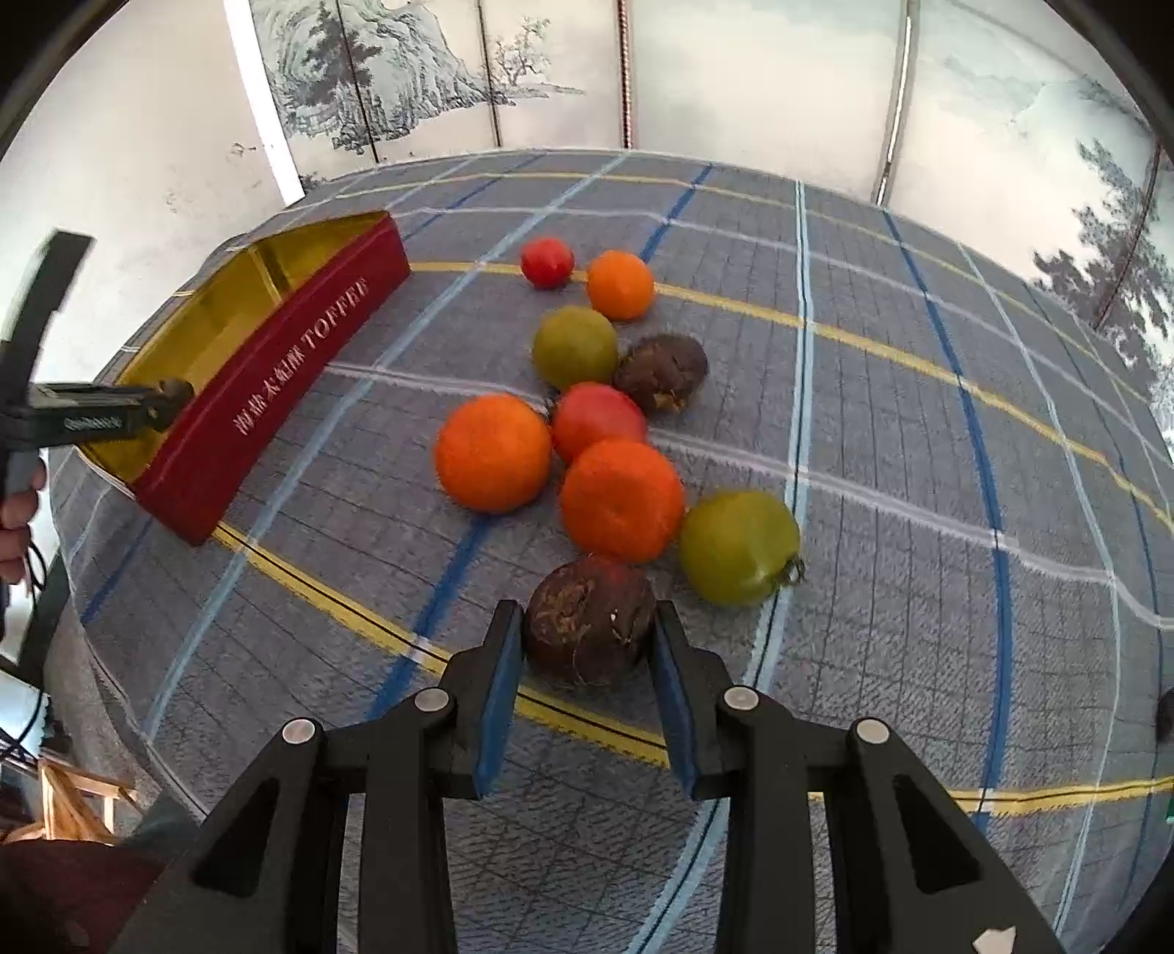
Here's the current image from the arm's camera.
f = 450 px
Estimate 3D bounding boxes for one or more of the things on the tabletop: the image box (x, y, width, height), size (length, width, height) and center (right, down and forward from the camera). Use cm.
- green tomato: [679, 490, 124, 115], [3.4, 2.8, 3.1], [4.3, 2.4, 12.6] cm

